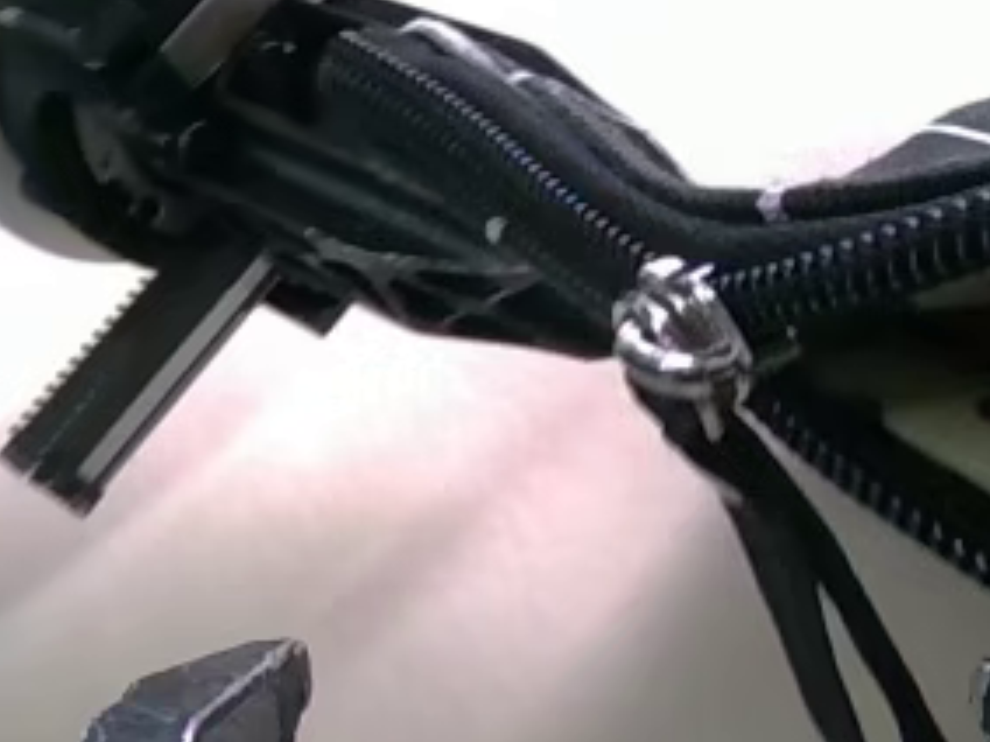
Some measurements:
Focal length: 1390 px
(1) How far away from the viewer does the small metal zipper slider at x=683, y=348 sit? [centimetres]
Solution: 10.0 centimetres.
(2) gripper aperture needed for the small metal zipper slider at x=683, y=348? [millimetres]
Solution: Looks like 11 millimetres.
